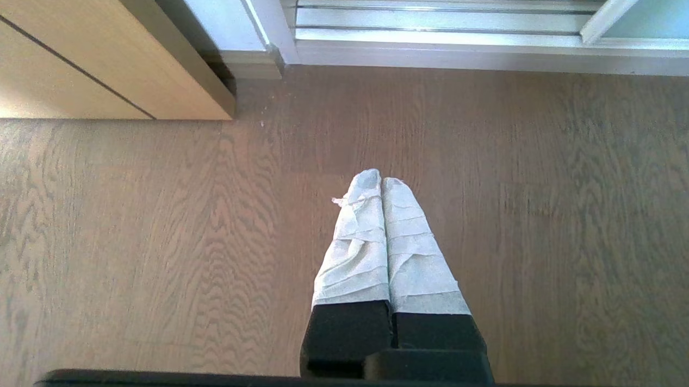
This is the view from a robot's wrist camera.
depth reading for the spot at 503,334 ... 581 mm
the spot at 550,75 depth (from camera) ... 660 mm
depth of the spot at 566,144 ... 635 mm
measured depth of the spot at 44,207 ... 663 mm
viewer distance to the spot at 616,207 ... 611 mm
